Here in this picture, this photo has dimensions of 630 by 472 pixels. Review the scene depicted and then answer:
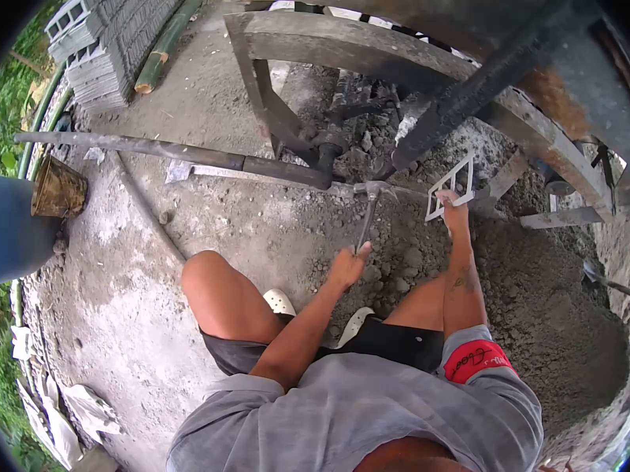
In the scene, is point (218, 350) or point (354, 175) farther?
point (354, 175)

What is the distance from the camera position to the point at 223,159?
0.544 metres

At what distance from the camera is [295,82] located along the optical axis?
781mm

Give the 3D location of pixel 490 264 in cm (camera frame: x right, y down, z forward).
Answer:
(64.0, 9.5, 71.0)

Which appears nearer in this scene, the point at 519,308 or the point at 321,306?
the point at 321,306

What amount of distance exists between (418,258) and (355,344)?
14.33 inches

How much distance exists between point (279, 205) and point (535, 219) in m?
0.996

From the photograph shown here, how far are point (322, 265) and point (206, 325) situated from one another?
45.8cm

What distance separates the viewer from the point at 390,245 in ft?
2.609

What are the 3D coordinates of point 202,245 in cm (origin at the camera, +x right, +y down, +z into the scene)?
(-38.7, 2.7, 77.0)

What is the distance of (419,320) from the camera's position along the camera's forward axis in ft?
1.563

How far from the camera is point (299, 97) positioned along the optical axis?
2.568 ft

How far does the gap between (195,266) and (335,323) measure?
1.689 feet

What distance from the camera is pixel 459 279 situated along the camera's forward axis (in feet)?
1.317

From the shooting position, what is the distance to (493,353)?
0.238m

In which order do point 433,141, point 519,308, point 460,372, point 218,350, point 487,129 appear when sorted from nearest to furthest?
point 460,372
point 433,141
point 218,350
point 519,308
point 487,129

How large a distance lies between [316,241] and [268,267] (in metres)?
0.178

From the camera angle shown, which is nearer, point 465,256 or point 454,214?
point 465,256

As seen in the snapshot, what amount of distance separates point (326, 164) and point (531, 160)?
71.3cm

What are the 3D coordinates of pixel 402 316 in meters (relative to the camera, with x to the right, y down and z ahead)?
(0.200, 0.182, 0.504)

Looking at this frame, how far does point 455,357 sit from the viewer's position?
0.921ft

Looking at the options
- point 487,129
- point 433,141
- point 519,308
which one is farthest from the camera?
point 487,129

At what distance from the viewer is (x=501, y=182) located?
664mm
